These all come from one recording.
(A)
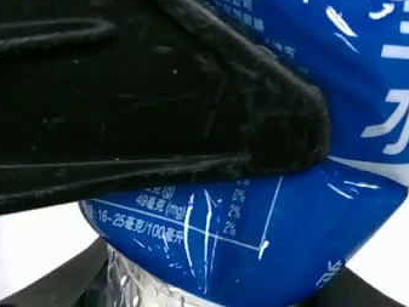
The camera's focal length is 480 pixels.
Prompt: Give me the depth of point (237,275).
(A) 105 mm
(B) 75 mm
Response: (B) 75 mm

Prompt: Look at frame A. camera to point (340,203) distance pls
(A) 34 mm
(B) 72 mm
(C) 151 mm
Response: (B) 72 mm

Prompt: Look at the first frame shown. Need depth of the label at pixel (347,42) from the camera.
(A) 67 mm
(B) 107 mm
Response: (A) 67 mm

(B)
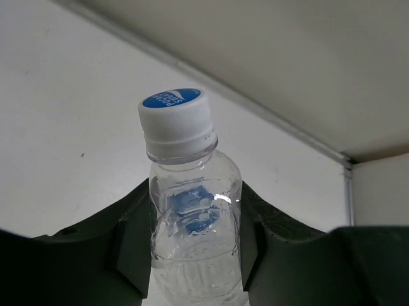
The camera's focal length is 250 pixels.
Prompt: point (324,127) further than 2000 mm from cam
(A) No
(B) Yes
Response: (A) No

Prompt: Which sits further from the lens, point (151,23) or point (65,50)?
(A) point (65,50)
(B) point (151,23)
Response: (B) point (151,23)

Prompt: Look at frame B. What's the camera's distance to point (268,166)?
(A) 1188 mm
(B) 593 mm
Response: (B) 593 mm

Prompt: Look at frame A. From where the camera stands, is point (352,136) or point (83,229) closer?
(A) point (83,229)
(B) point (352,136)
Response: (B) point (352,136)

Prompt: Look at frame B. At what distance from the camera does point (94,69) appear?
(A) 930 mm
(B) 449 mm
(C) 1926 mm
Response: (B) 449 mm

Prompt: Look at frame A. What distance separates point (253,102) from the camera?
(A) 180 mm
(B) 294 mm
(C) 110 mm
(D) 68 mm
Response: (D) 68 mm

